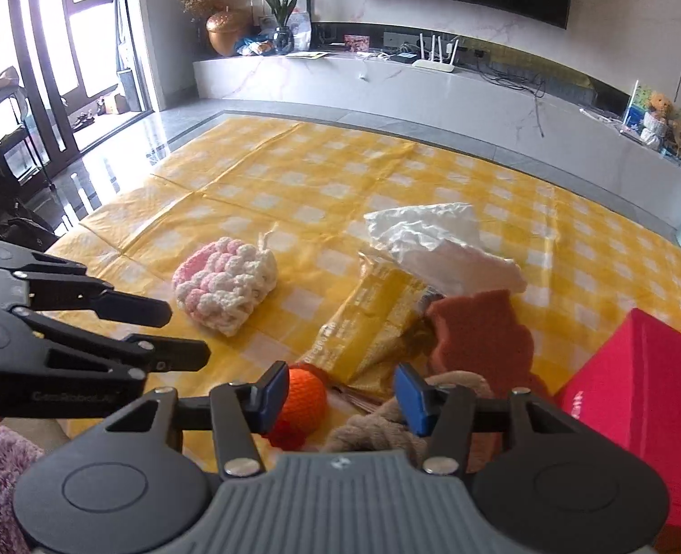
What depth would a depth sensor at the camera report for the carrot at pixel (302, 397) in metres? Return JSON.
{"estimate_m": 0.198}
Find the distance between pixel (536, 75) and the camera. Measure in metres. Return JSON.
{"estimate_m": 1.291}
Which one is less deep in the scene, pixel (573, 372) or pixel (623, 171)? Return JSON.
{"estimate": "pixel (573, 372)"}
